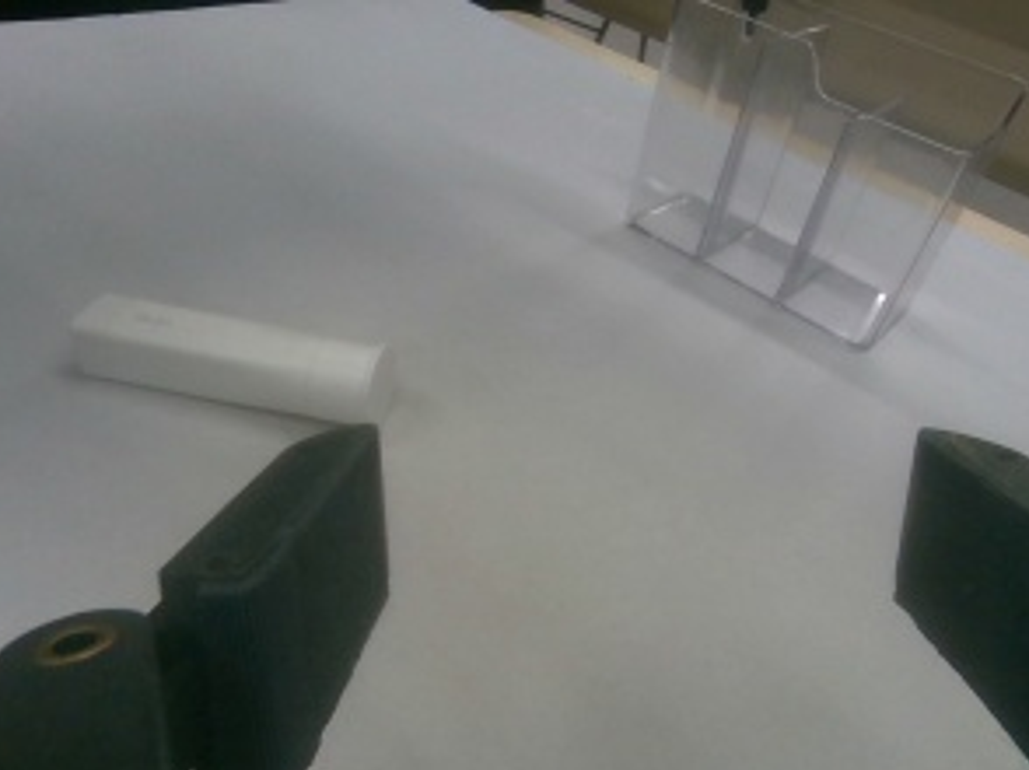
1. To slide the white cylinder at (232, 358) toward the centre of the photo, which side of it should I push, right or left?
left
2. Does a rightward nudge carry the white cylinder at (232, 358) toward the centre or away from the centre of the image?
toward the centre
